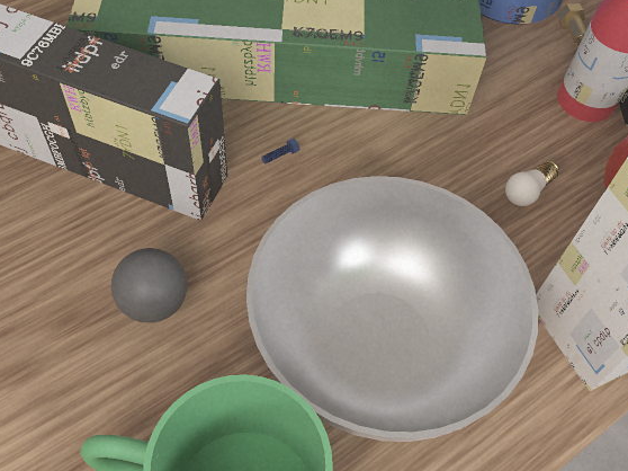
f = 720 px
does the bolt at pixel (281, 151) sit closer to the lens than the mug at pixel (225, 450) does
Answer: Nope
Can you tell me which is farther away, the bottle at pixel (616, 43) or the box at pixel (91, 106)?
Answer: The bottle
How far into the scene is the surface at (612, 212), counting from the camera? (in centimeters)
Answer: 34.2 centimetres
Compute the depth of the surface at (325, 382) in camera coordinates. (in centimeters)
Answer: 40.0 centimetres
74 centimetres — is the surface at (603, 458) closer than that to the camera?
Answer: Nope
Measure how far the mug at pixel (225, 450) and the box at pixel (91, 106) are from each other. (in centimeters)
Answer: 20.4 centimetres
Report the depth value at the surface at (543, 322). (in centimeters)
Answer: 43.4 centimetres
